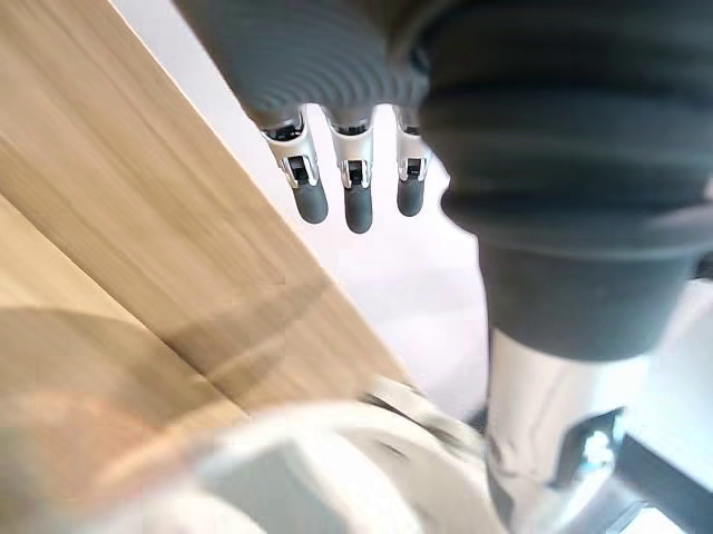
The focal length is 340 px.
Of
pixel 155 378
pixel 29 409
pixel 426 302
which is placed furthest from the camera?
pixel 426 302

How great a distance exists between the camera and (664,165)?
0.148ft

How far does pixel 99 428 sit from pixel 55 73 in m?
0.09

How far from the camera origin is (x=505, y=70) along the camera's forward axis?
0.152 feet

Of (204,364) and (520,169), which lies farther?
(204,364)

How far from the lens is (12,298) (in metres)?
0.08

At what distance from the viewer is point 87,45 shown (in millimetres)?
79

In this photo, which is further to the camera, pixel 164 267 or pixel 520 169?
pixel 164 267

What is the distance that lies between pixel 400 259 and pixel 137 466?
13.2cm

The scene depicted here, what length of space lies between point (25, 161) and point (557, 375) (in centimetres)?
12.5

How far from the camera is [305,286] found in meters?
0.11

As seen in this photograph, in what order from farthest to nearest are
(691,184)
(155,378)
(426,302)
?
(426,302), (155,378), (691,184)

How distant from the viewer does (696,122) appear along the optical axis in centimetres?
4.3

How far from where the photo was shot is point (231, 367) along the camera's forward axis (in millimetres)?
108

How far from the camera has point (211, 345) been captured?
0.342ft

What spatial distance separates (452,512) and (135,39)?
0.20 m

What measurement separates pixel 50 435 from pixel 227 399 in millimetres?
44

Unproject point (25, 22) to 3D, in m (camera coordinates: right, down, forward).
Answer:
(-0.078, -0.058, 0.074)

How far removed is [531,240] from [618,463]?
206 mm

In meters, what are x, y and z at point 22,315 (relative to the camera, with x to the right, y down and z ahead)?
(-0.085, 0.010, 0.083)

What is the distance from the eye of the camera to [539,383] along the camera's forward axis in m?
0.06

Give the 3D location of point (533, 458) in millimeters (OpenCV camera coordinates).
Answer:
(37, 40, 74)

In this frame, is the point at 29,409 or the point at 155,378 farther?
the point at 155,378
